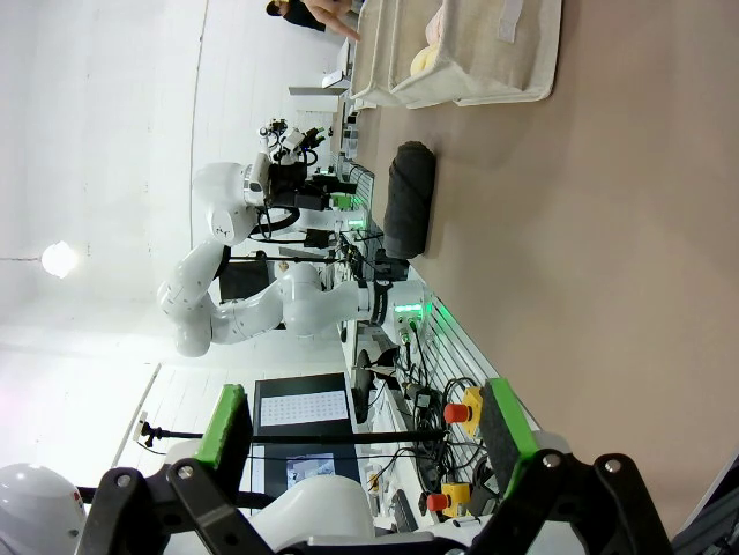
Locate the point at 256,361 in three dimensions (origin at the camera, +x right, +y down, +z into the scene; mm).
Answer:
(-1201, 803, 4287)

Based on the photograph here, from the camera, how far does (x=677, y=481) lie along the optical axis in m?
0.21

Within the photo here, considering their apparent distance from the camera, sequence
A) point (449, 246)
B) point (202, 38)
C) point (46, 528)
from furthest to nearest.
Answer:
point (202, 38), point (449, 246), point (46, 528)

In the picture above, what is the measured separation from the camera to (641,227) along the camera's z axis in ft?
0.89

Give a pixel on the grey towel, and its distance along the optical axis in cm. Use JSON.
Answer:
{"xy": [410, 214], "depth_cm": 73.3}

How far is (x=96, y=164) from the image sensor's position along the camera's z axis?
13.648 ft

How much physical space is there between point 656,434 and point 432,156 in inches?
23.34

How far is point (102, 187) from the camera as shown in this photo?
168.03 inches

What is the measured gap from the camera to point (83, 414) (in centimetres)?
298.1

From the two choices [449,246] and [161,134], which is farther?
[161,134]

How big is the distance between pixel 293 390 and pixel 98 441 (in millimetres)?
2453

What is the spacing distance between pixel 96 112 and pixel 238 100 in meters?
1.79

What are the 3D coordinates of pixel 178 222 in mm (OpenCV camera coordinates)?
(-2307, -754, 4652)

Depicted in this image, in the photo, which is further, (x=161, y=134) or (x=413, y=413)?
(x=161, y=134)

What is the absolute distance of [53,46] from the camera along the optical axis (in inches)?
137.77

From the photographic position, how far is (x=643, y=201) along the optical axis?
26.7cm

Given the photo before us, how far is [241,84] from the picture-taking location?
4.33 metres

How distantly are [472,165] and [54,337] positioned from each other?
16.663 ft
